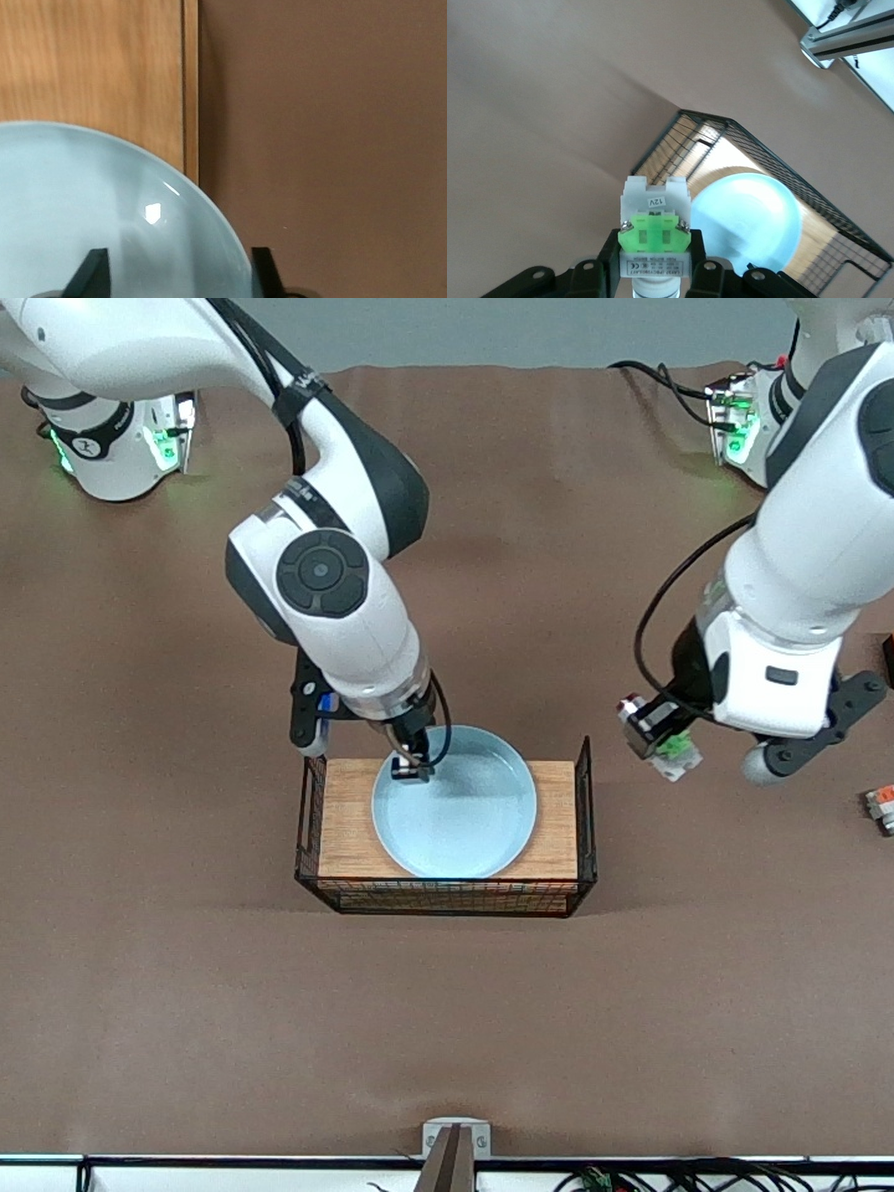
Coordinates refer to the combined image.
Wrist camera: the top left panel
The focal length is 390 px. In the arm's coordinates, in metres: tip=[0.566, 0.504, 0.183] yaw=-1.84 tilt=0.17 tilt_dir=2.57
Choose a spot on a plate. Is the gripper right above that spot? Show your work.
Plate: pixel (32, 212)
Going straight down, the gripper lands at: (183, 243)
Offset right in the image ~ -0.069 m
Offset up in the image ~ 0.014 m
Image right, in the arm's axes = (cos(yaw), sin(yaw)) = (cos(-1.84), sin(-1.84)) = (-0.266, -0.964)
Image up, in the arm's axes = (-sin(yaw), cos(yaw)) = (0.964, -0.266)
Move = offset right * image right + offset up * image up = -0.069 * (-0.266, -0.964) + 0.014 * (0.964, -0.266) = (0.032, 0.063) m
New position = tip + move = (0.566, 0.504) + (0.032, 0.063) = (0.598, 0.567) m
Length of the move = sqrt(0.032**2 + 0.063**2) = 0.071 m
Lined up (within 0.02 m)? 0.071 >= 0.02, so no
